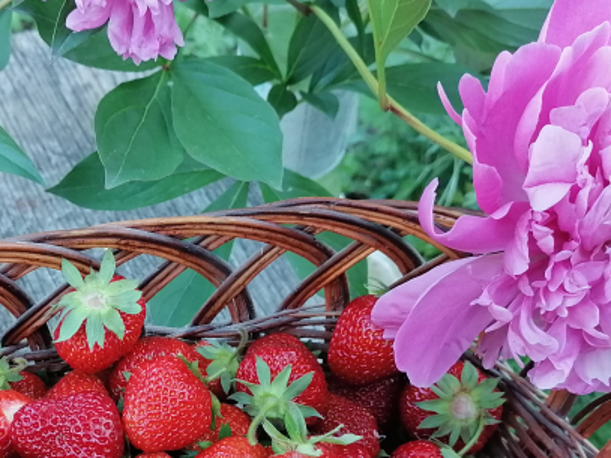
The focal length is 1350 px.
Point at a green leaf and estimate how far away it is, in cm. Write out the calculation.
Location: (132, 191)
Opposite edges: (48, 191), (221, 177)
Apparent size = √((221 - 48)² + (191 - 177)²) = 174 px
True size ≈ 6.7 cm
Distance from the camera = focal length · true size / apparent size = 1350 · 6.7 / 174 = 52.0 cm
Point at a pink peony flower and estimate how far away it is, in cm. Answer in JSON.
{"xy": [583, 194], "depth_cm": 37.6}
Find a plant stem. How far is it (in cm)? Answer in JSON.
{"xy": [361, 66], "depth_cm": 43.6}
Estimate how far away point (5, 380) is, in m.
0.459
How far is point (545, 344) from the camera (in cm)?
40.1
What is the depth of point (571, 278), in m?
0.390
